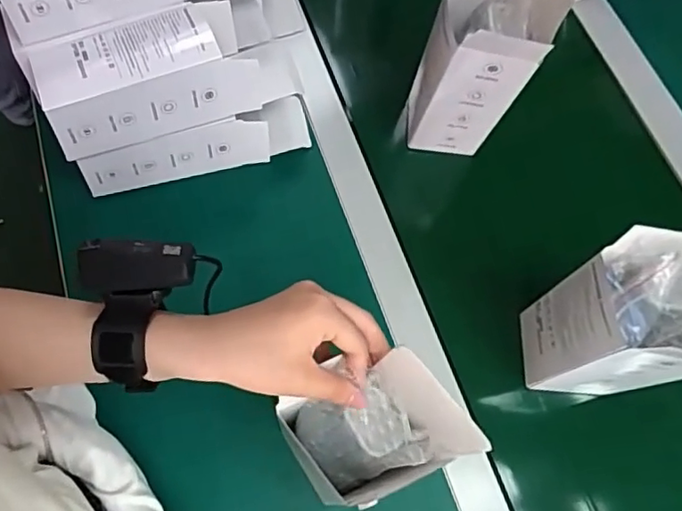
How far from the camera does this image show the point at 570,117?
1.066m

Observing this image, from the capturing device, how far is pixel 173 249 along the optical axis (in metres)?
0.357

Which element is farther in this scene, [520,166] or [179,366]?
[520,166]

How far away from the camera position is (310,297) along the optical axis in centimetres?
34.5

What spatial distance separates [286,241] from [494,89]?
249 millimetres

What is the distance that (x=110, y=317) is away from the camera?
13.75 inches

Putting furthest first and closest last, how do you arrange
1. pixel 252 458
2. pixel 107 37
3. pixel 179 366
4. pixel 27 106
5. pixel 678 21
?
pixel 27 106 → pixel 678 21 → pixel 252 458 → pixel 107 37 → pixel 179 366

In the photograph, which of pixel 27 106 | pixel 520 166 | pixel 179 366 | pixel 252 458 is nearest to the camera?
pixel 179 366

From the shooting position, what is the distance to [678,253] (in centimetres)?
43.0

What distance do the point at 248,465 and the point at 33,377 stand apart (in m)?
0.271

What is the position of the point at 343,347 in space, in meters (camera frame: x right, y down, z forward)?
(-0.002, 0.055, 0.356)

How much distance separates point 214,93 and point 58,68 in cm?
14.0

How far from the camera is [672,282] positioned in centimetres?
43.7

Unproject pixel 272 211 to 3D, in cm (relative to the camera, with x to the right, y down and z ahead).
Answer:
(-7.8, -4.8, 62.1)

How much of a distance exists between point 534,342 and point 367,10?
70.9cm

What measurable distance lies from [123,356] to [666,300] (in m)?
0.371

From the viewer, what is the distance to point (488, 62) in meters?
0.515

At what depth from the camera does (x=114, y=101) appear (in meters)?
0.477

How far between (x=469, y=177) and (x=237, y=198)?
2.248 ft

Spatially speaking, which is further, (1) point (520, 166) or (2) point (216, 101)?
(1) point (520, 166)

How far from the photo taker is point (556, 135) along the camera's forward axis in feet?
3.591

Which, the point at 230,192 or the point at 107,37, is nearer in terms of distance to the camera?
the point at 107,37

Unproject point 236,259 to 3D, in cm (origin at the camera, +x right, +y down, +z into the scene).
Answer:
(-11.6, 0.4, 61.4)
